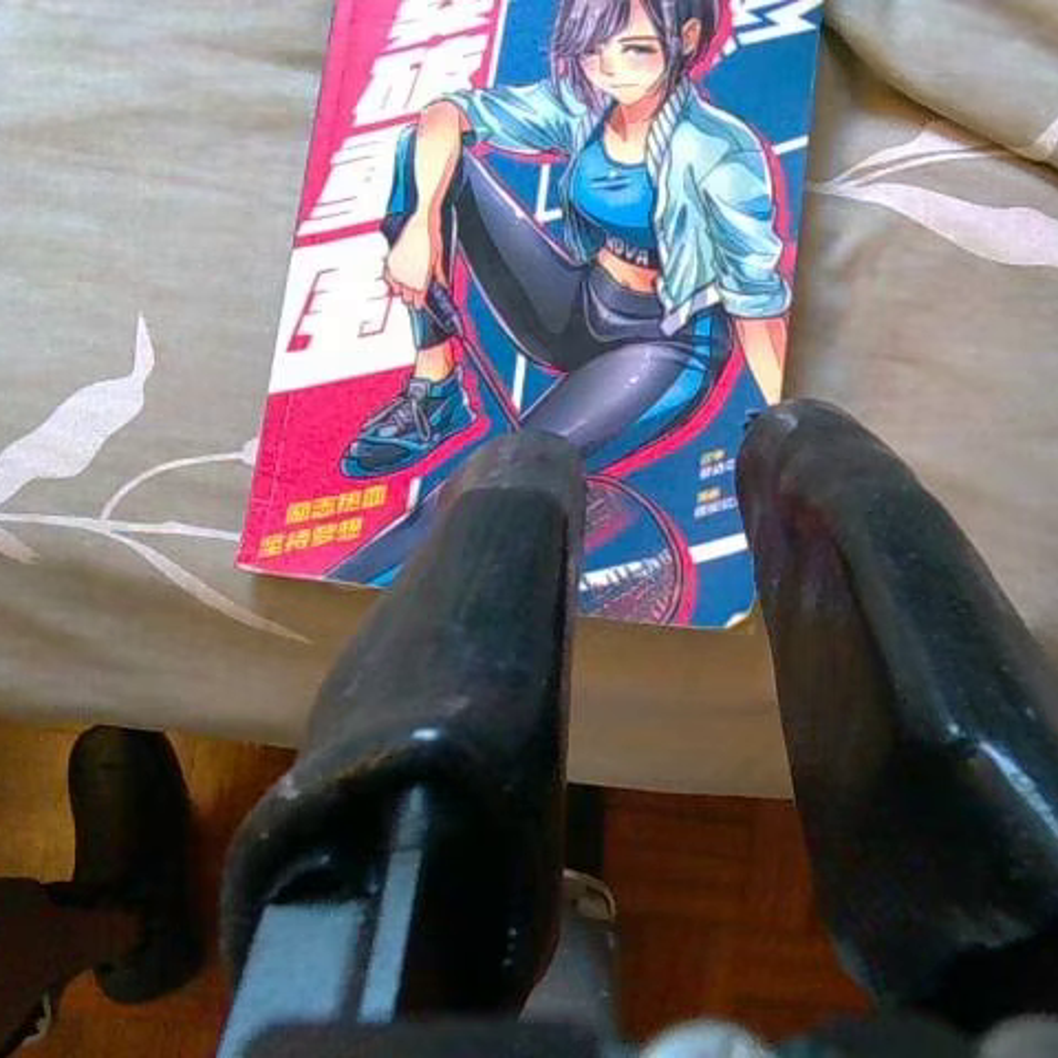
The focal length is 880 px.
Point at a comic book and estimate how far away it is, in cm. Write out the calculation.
Pixel: (547, 221)
Opposite edges: (290, 255), (787, 319)
Apparent span = √((787 - 290)² + (319 - 255)²) = 501 px
Actual span ≈ 14.4 cm
Depth = focal length × actual span / apparent span = 880 × 14.4 / 501 = 25.3 cm
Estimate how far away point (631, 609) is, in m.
0.24
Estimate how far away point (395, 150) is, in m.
0.26
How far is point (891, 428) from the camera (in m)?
0.26
